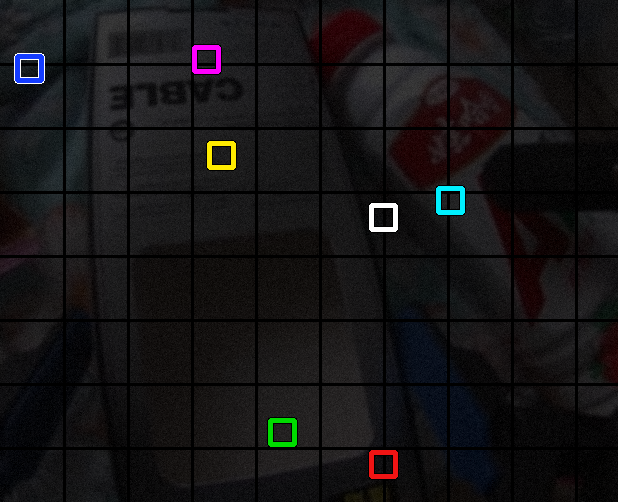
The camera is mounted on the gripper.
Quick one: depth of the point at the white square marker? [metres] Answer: around 0.169 m
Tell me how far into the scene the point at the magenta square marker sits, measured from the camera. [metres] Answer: around 0.133 m
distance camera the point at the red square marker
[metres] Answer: around 0.107 m
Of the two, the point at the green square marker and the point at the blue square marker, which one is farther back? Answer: the point at the blue square marker
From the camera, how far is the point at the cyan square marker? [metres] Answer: around 0.136 m
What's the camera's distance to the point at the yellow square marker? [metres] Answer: around 0.124 m
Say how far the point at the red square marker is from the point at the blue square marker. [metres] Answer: around 0.181 m
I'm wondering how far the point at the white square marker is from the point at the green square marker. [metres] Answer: around 0.094 m
